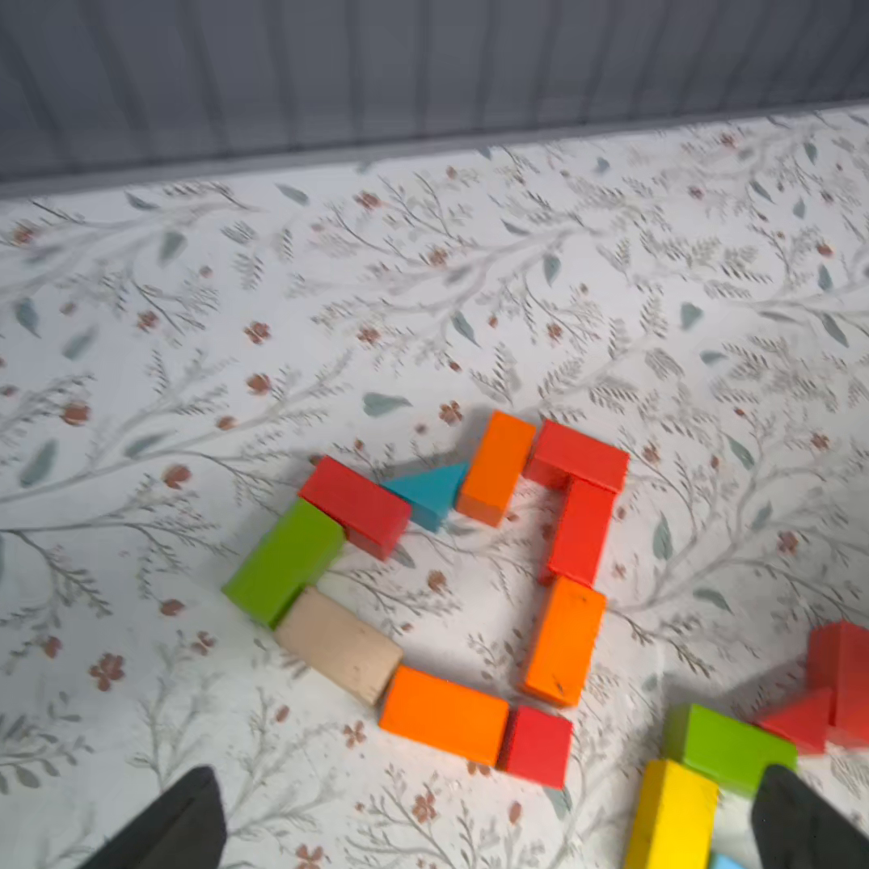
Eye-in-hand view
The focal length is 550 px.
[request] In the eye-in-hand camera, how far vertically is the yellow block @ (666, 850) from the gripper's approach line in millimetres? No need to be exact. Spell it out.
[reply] One hundred seventy-five millimetres down
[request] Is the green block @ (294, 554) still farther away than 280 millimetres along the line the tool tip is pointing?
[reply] No
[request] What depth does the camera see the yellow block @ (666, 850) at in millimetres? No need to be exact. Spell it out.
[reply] Two hundred fifty-nine millimetres
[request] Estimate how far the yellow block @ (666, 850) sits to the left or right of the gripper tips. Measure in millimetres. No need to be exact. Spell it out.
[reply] Eighty-six millimetres to the right
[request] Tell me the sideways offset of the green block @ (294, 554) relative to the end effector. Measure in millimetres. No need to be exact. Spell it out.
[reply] One hundred millimetres to the left
